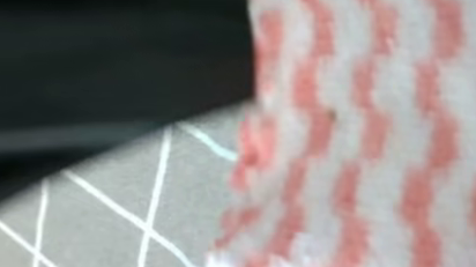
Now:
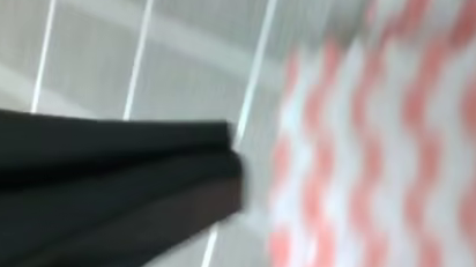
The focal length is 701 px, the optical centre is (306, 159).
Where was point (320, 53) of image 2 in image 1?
out of view
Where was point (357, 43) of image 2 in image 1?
out of view
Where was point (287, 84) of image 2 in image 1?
out of view
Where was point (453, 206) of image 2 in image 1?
out of view
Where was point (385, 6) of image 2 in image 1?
out of view
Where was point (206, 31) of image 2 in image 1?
out of view
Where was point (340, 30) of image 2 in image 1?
out of view
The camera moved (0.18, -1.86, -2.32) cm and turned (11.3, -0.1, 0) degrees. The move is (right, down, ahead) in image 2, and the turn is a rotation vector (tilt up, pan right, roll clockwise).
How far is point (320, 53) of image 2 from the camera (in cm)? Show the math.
Match in image 1: out of view, so can't triangulate
Estimated depth ~ 18.0 cm
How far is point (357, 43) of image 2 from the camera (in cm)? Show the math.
Match in image 1: out of view, so can't triangulate
Estimated depth ~ 17.3 cm
